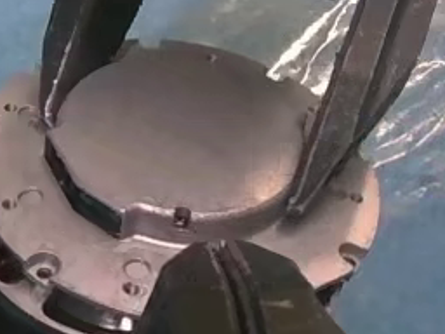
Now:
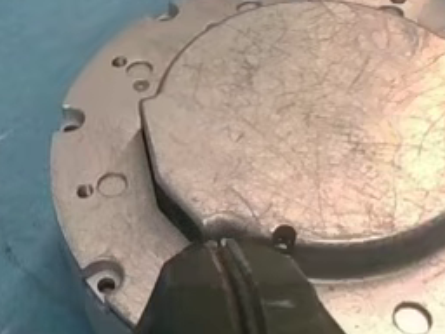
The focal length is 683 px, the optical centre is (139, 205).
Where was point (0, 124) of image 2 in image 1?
out of view
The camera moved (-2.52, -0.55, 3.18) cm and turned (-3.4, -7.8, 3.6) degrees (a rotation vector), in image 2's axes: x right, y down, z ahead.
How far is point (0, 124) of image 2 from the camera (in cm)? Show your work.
In image 1: out of view, so can't triangulate
Depth by eye: about 17.7 cm
